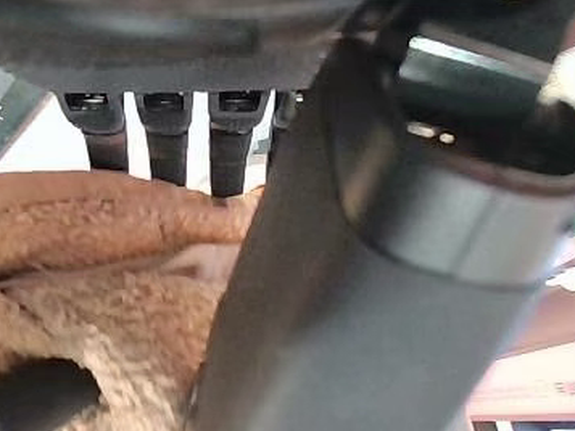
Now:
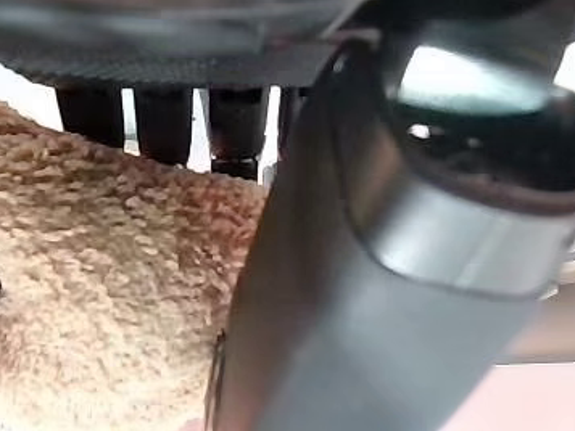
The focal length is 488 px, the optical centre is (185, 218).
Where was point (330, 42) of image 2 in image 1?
on the gripper
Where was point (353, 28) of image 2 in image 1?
on the gripper
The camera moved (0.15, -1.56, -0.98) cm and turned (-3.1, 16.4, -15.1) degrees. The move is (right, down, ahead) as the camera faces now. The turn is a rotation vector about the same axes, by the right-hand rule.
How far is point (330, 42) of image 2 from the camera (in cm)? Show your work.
In image 1: it moves with the camera, so can't triangulate
Depth ≈ 6.1 cm
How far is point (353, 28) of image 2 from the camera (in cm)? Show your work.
In image 1: it moves with the camera, so can't triangulate
Depth ≈ 5.8 cm
